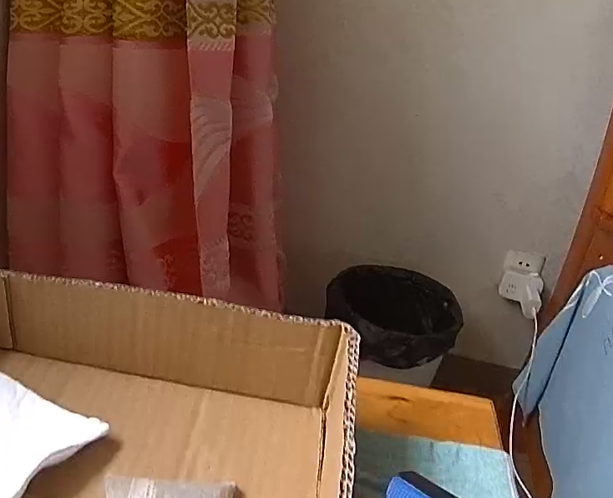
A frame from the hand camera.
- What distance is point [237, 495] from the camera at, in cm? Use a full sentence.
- Seen from the camera, point [237, 495] lies at a depth of 31.2 centimetres.
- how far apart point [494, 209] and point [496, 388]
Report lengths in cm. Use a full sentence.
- Point [496, 388] lies at a distance from point [494, 209] of about 39.7 centimetres.
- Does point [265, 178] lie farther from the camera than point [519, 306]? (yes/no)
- No.
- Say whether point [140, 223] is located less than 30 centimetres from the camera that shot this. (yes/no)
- No.
